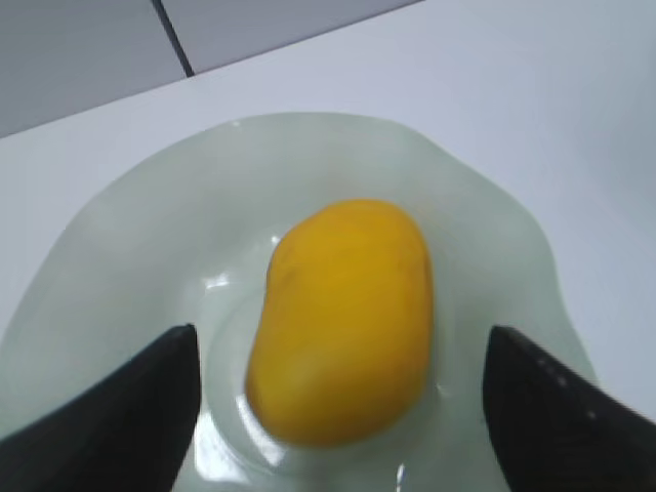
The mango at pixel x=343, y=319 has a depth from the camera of 18cm.
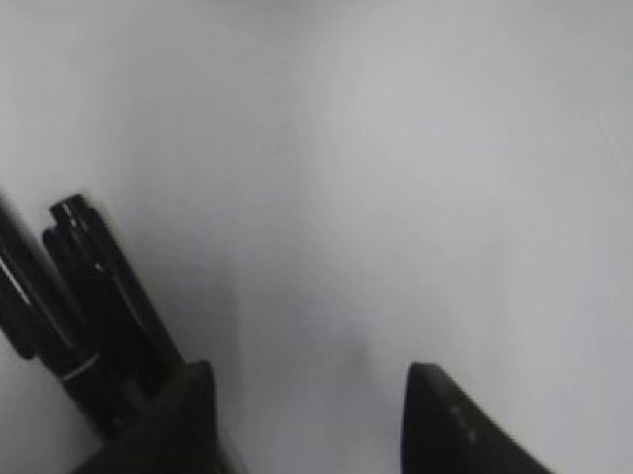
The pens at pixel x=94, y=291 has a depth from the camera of 15cm.
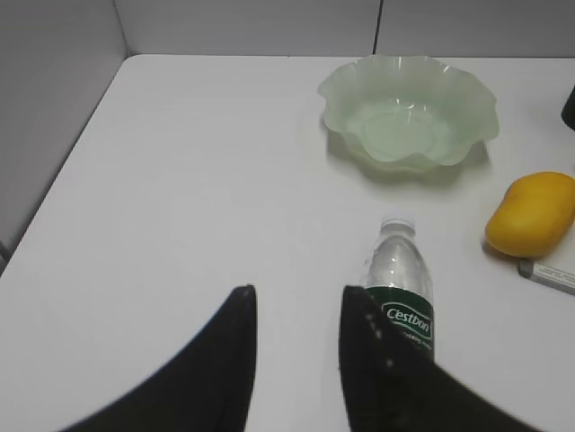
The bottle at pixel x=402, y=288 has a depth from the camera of 35cm.
